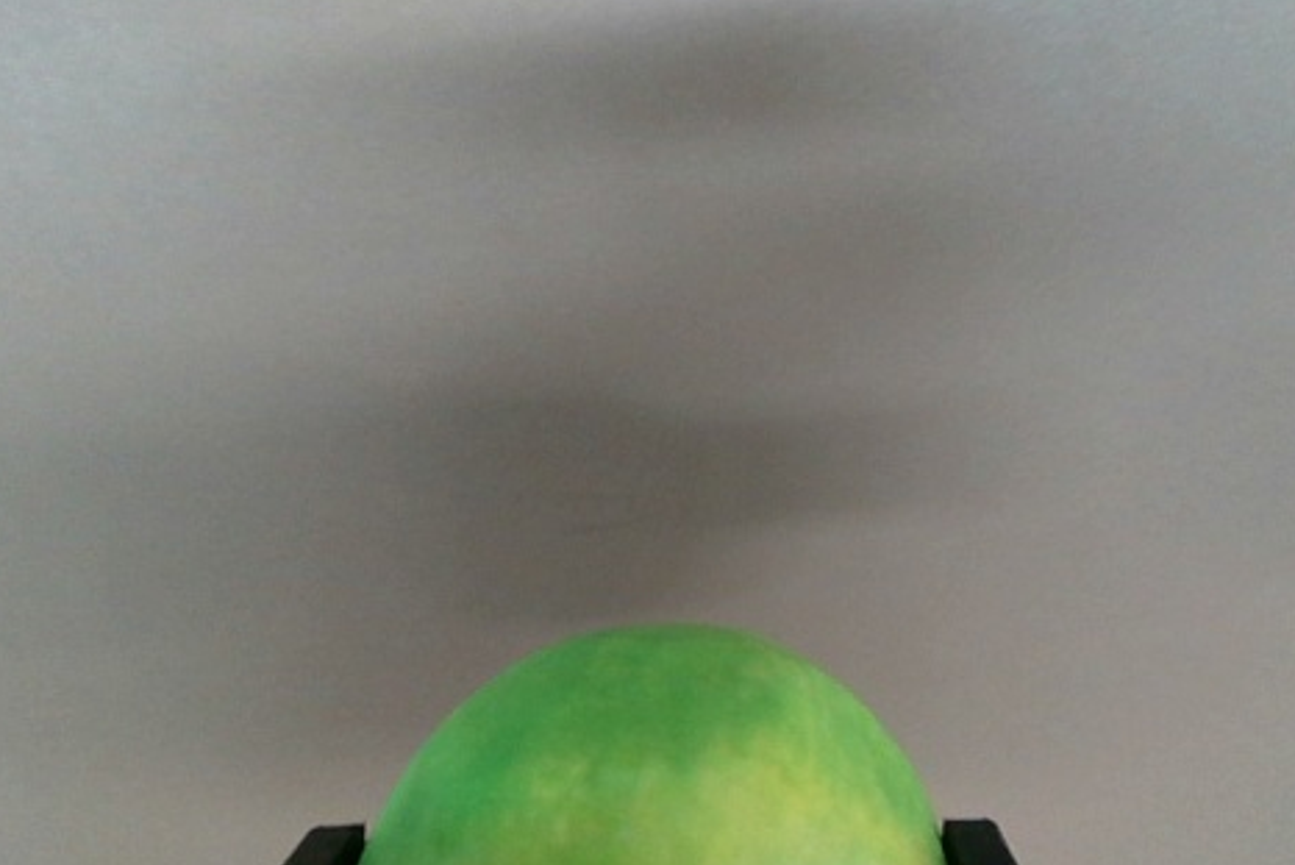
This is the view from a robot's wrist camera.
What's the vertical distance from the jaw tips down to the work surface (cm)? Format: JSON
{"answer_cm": 17.4}
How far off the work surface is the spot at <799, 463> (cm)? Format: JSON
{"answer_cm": 0.0}
